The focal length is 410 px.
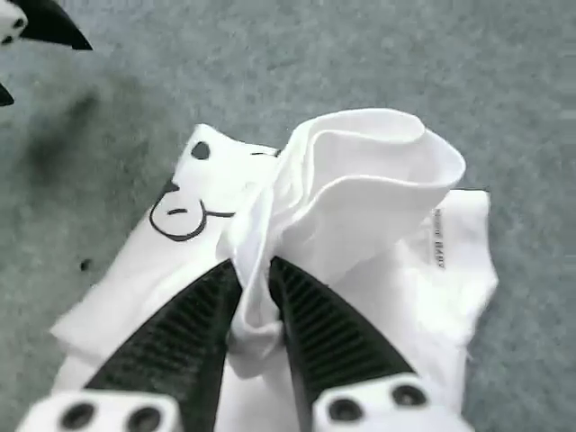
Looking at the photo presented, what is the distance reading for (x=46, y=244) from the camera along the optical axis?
22.3 cm

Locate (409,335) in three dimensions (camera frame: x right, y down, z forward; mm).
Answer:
(58, 57, 189)

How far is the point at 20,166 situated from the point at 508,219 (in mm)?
286

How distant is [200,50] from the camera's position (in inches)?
11.29

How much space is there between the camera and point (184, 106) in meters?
0.27

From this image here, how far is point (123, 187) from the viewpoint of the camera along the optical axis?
23.9 centimetres

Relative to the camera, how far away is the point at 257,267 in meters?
0.12

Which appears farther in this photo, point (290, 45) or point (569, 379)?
point (290, 45)

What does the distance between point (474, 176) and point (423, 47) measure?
0.10 metres

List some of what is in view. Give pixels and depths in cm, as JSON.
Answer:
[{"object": "black line drawing", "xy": [201, 150], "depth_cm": 24.3}]

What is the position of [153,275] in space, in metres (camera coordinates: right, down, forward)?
(-0.066, 0.033, 0.206)

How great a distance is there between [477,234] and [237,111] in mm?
160

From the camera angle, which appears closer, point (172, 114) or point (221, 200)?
point (221, 200)

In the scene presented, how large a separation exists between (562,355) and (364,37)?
0.748ft

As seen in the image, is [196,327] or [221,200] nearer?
[196,327]

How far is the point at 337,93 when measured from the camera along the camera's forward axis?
0.27 metres

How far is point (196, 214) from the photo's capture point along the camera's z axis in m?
0.22

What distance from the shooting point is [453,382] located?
0.601 ft
